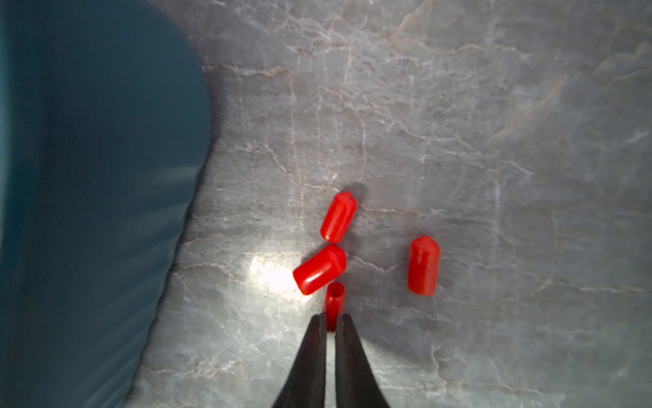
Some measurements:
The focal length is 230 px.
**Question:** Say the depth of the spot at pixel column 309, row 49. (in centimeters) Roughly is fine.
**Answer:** 9

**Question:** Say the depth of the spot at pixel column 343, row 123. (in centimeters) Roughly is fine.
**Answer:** 9

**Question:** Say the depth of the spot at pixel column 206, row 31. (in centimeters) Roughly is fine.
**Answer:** 9

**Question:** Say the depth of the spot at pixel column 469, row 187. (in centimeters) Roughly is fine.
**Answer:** 8

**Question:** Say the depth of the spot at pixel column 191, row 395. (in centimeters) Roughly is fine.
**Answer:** 13

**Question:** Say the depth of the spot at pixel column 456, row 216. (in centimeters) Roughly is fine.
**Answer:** 9

